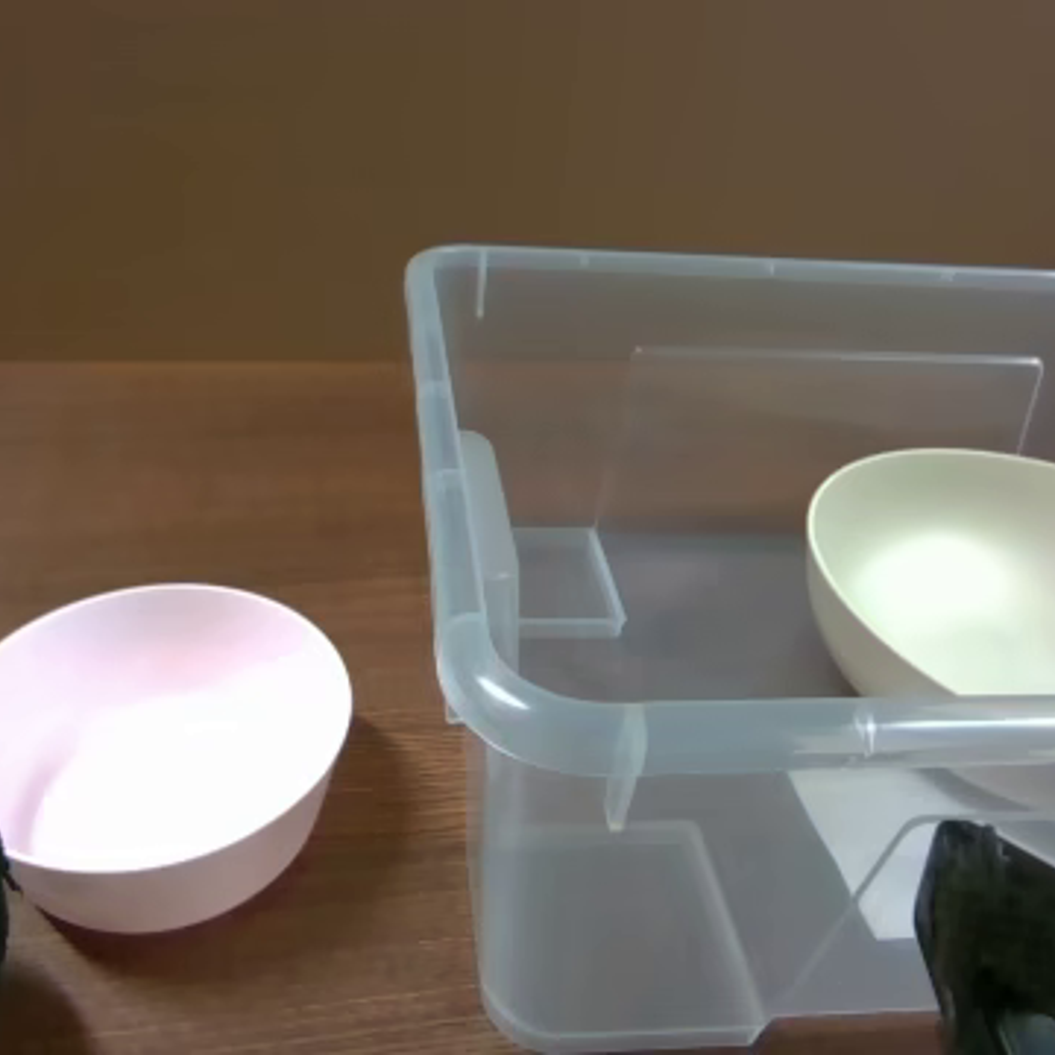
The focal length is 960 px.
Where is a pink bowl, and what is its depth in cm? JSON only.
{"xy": [145, 722], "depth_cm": 33.0}
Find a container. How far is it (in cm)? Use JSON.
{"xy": [652, 391], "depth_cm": 41.0}
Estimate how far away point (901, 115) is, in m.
0.577
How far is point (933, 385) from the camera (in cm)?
42.1
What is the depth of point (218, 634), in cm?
32.7
